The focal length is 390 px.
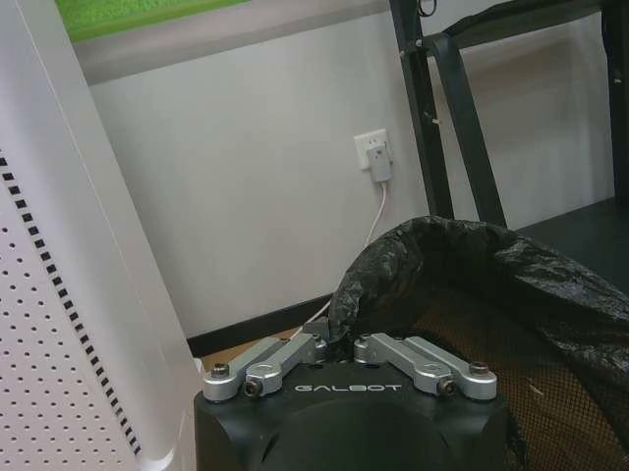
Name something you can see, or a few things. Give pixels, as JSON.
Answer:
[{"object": "trash bin", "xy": [462, 294]}]

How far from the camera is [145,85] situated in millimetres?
836

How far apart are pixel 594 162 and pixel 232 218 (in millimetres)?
1001

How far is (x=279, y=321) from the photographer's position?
1.003 m

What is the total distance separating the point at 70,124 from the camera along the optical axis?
1.565 ft

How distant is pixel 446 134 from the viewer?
0.978m

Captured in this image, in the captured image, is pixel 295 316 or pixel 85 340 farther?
pixel 295 316

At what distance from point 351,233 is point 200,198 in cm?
38.0

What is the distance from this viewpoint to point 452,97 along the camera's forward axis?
2.245ft

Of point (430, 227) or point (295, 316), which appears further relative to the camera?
point (295, 316)

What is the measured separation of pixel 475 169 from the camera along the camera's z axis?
69.8 cm

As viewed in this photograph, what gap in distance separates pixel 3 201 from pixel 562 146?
1202 millimetres

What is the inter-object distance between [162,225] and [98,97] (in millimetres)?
303

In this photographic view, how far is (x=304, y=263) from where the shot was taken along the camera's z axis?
3.245 feet

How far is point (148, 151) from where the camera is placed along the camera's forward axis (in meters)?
0.868

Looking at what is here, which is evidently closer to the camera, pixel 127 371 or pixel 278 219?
pixel 127 371

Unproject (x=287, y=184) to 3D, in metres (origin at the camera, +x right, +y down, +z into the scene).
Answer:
(-0.068, -0.139, 0.938)

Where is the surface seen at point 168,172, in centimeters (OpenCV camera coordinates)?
(-33.7, -16.1, 88.5)
